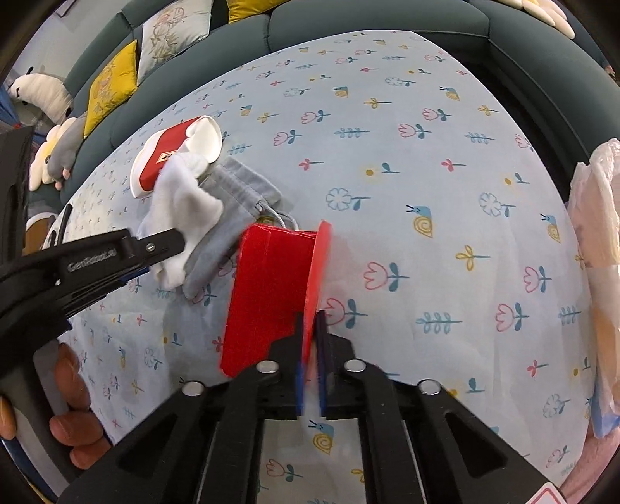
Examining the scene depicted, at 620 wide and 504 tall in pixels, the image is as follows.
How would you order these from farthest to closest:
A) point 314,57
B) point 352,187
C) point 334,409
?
point 314,57 > point 352,187 > point 334,409

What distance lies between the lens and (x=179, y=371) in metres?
0.14

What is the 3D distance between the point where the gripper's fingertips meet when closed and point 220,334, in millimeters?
62

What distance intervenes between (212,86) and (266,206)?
0.27 metres

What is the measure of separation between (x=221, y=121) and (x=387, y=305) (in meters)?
0.24

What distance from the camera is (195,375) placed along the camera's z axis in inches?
5.47

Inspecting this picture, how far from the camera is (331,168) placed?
153 millimetres

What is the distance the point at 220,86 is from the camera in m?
0.25

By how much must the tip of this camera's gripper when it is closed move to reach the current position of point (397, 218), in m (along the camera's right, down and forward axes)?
(0.048, -0.060, 0.001)

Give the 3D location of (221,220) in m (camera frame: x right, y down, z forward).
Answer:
(-0.062, -0.028, 0.156)

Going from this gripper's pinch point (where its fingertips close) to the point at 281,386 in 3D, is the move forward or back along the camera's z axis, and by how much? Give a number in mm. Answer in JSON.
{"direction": "back", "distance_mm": 58}

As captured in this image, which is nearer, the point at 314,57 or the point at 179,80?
the point at 314,57

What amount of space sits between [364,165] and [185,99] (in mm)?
324

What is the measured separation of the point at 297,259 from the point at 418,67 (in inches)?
8.89

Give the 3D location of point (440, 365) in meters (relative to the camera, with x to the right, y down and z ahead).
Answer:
(0.066, 0.054, 0.102)

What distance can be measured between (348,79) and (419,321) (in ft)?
0.70

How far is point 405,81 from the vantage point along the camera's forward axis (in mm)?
160

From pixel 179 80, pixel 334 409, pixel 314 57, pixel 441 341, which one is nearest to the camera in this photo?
pixel 334 409

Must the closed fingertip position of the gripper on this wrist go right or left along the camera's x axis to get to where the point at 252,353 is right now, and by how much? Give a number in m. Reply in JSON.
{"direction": "left", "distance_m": 0.032}

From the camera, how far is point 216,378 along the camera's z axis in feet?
0.44

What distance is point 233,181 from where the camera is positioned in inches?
6.34

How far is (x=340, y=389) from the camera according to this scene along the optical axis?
0.07 meters

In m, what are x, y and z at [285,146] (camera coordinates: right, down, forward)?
(-0.020, -0.088, 0.172)

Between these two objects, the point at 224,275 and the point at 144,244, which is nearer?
the point at 144,244

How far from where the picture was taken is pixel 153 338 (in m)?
0.16

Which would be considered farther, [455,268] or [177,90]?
[177,90]

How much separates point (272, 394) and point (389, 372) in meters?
0.07
